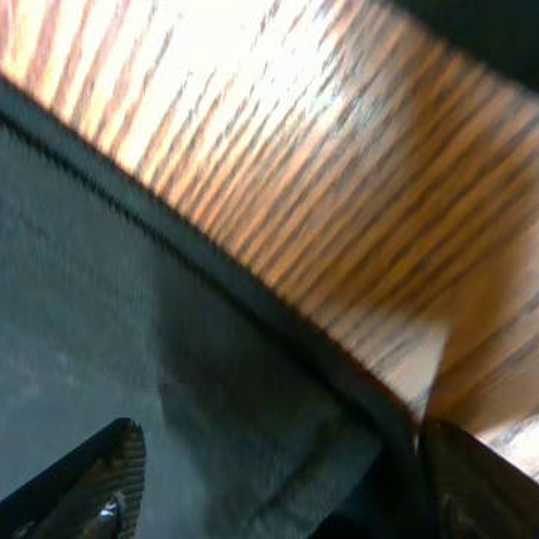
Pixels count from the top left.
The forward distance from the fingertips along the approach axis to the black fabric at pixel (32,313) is 2 cm.
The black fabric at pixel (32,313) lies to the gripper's left.
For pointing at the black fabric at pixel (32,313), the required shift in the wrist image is up.
